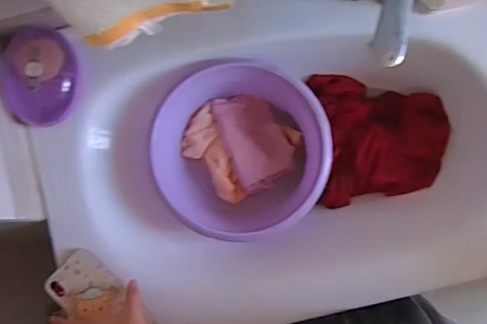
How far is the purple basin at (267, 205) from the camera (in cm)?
68.0
